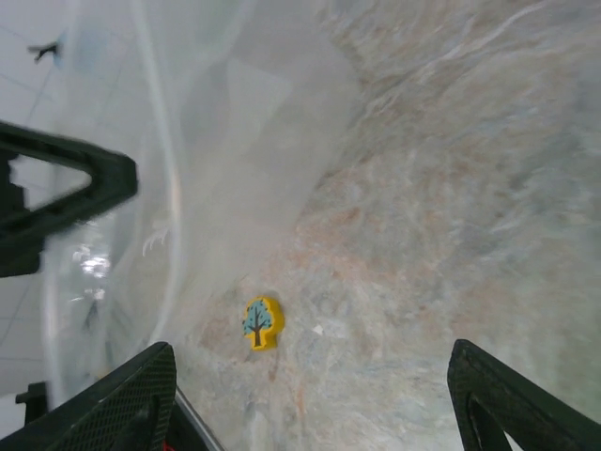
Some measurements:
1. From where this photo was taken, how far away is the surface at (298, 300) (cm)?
38.1cm
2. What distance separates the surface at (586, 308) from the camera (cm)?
23.1cm
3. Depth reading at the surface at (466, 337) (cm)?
27.0cm
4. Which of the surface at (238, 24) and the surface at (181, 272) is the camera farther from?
the surface at (238, 24)
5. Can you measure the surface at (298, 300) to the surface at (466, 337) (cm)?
16.8cm
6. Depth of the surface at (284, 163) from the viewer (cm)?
46.2cm
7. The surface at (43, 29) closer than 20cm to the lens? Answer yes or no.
no
